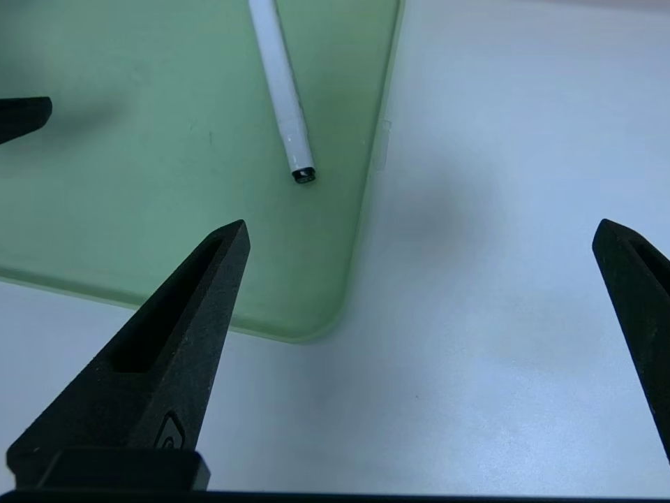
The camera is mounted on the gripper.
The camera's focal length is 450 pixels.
**Between the surface at <72, 95> and the surface at <462, 292>, which is at greater depth?**
The surface at <72, 95>.

**What's farther from the viewpoint: the surface at <205, 59> or the surface at <477, 307>?**
The surface at <205, 59>.

**For this image, determine the depth of the surface at <231, 450>. [mm]**
~280 mm.

**Camera-to-surface at <116, 110> range? [mm]**
~311 mm.

**Tell me how far into the scene the surface at <287, 256> sits, measured from the camera. [mm]**
~279 mm.

**Between the surface at <116, 110> and the surface at <462, 292>, what's the distance? [mm]**
~251 mm.

